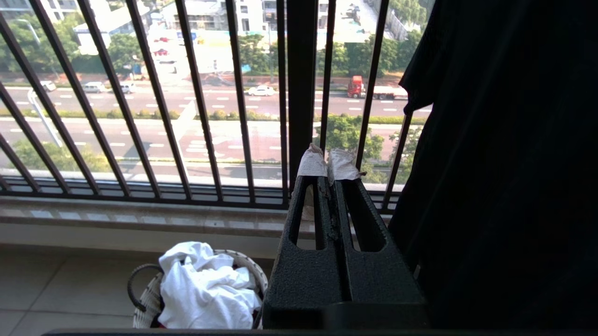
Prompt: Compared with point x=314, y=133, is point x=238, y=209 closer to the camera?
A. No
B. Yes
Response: A. No

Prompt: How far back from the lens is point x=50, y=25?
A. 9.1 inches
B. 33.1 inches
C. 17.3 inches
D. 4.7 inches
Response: B. 33.1 inches

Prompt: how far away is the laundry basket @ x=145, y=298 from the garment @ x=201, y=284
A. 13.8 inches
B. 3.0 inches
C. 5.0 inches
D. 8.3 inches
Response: D. 8.3 inches

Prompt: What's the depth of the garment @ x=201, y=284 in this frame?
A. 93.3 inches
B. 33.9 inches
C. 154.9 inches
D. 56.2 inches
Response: B. 33.9 inches

